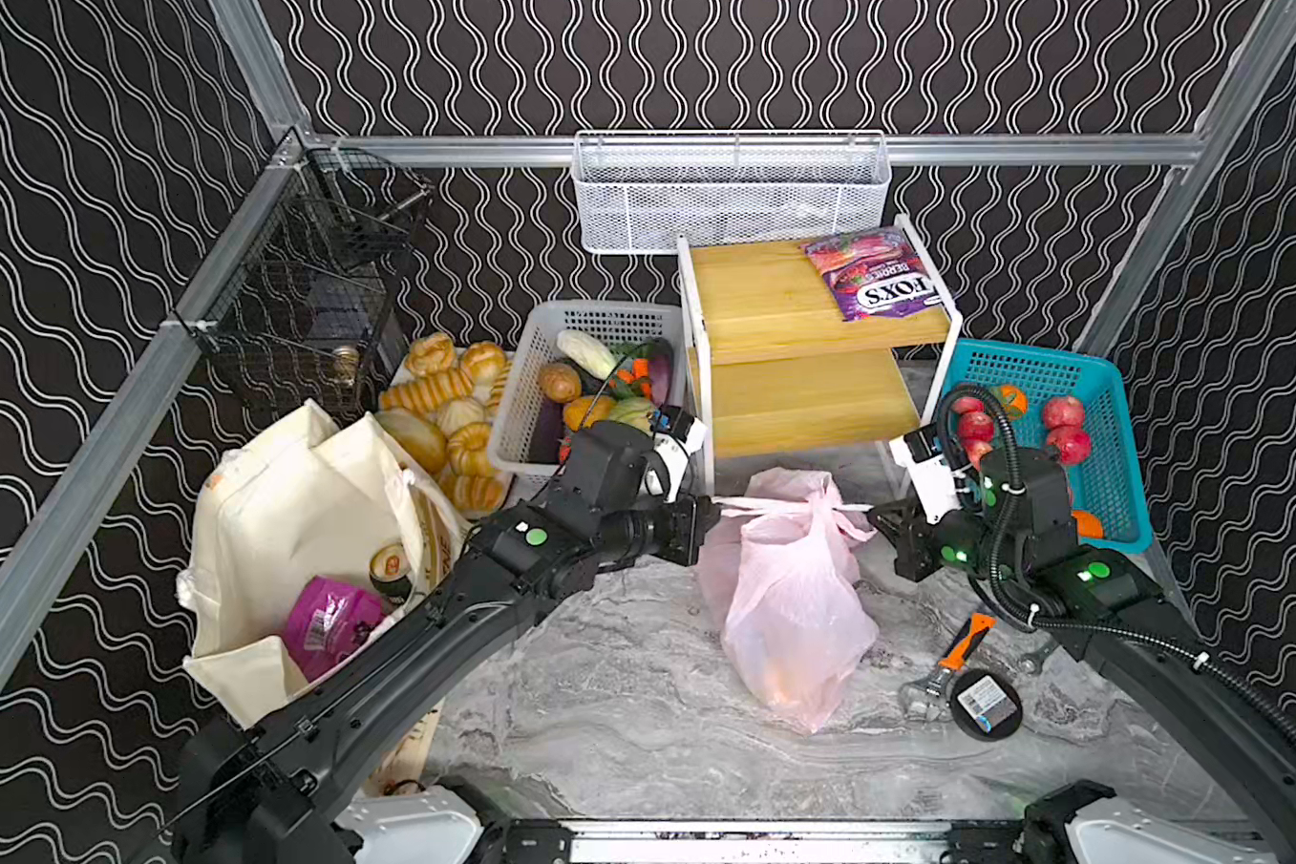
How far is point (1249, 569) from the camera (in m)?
0.87
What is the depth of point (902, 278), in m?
0.81
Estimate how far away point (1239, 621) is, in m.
0.89
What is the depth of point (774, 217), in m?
0.97
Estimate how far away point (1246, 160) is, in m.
0.90
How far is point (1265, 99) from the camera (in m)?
0.87
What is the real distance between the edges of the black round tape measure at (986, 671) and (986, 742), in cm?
8.0
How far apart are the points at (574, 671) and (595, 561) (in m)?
0.38
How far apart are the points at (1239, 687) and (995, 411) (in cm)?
24.5
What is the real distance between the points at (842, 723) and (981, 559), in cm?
32.6
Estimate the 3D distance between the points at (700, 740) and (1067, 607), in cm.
46.6
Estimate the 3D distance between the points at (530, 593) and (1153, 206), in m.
1.03
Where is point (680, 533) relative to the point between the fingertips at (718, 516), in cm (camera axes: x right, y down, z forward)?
-3.8, 0.6, -9.8
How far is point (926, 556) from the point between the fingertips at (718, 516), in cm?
21.6
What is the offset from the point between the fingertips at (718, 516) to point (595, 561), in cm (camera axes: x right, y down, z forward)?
-10.3, 1.6, -19.2
